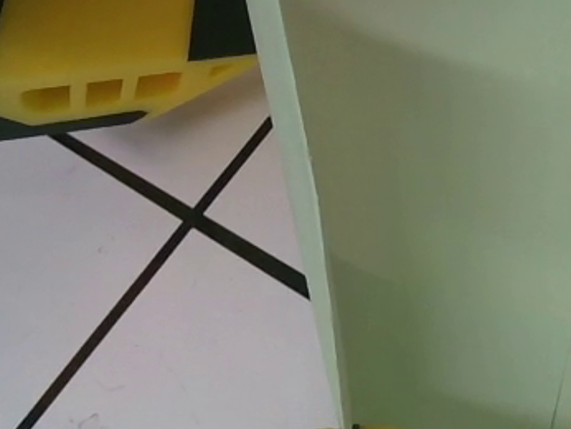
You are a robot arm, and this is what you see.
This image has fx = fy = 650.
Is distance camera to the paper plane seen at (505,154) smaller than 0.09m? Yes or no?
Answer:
No
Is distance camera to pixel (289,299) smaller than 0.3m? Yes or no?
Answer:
Yes
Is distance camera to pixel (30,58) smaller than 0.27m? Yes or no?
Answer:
Yes
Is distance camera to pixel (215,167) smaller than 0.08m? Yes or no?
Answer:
No
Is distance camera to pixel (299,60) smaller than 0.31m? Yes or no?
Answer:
Yes
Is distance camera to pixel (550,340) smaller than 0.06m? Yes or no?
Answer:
No
